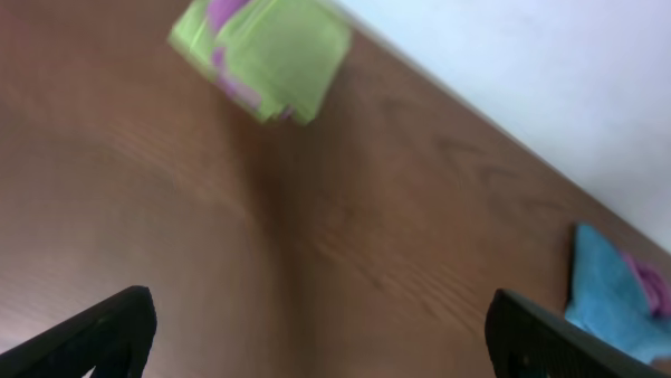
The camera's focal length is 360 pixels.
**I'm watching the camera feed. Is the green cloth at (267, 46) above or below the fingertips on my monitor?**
The green cloth at (267, 46) appears above the fingertips in the 2D image.

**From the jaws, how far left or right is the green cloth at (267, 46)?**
I need to move sideways to line up with the green cloth at (267, 46), and the move is 5.5 centimeters to the left.

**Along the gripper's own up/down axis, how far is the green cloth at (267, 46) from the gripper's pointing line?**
To bring the jaws onto the green cloth at (267, 46) vertically in the wrist view, the gripper should travel 2.6 centimeters up.

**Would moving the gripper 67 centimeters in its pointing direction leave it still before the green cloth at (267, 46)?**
No.

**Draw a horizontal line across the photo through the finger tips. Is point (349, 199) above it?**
Yes.

